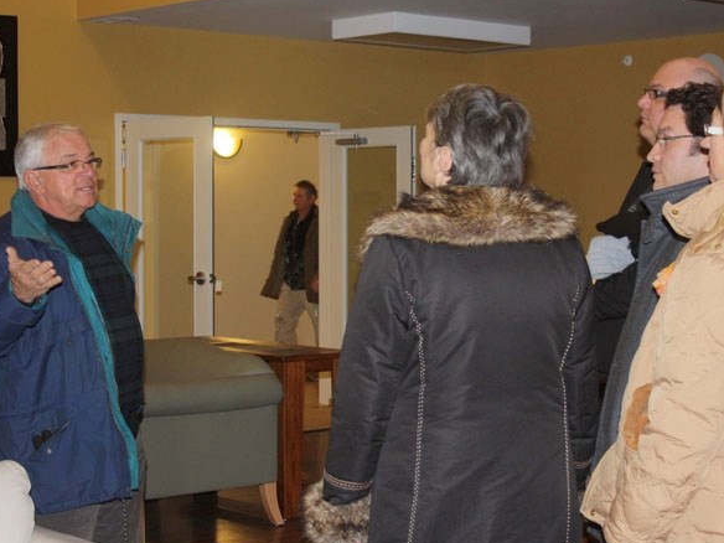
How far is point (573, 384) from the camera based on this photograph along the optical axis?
2645 mm

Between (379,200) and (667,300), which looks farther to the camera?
(379,200)

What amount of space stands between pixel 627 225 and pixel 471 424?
985mm

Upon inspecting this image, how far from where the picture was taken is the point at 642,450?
2.27 m

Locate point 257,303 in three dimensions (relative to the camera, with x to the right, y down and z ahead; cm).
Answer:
(-98, 30, 1195)

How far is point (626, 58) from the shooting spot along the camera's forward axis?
9169 millimetres

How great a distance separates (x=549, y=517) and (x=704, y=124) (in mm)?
1038

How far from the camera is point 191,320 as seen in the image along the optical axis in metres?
8.83

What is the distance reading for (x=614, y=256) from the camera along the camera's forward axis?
336 cm

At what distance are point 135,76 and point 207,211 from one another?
107 cm

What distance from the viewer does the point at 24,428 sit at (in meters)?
3.24

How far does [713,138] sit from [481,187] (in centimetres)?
46

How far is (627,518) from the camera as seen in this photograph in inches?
90.9

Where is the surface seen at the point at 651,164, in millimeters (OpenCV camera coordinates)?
(745, -276, 3256)

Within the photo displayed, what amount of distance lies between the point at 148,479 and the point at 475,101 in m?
3.48

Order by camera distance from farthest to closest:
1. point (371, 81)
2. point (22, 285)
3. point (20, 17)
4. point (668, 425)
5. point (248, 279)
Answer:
point (248, 279)
point (371, 81)
point (20, 17)
point (22, 285)
point (668, 425)

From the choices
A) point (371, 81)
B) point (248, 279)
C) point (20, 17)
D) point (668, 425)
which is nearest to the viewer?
point (668, 425)

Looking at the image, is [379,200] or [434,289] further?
[379,200]

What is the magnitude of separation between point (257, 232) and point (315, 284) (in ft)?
5.66

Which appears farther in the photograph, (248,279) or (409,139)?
(248,279)

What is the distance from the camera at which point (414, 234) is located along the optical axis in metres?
2.49

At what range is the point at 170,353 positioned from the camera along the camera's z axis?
6.18 metres

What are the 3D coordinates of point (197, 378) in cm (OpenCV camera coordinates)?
(-76, 50, 593)
